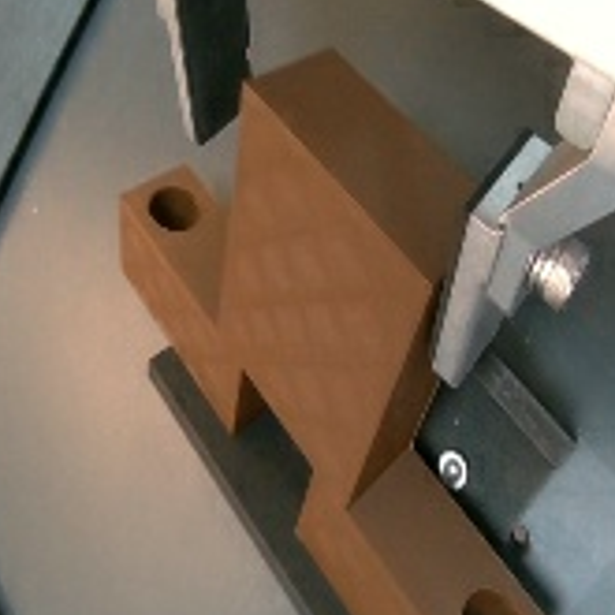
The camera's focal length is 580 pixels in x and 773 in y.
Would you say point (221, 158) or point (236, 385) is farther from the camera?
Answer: point (221, 158)
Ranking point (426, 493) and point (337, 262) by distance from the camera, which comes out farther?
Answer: point (426, 493)
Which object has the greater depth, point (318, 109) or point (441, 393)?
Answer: point (441, 393)
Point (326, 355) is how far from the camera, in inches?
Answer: 5.8 in
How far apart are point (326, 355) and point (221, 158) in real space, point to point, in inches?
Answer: 5.1 in
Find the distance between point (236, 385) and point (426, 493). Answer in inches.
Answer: 2.6 in
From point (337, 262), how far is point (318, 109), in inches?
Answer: 1.1 in
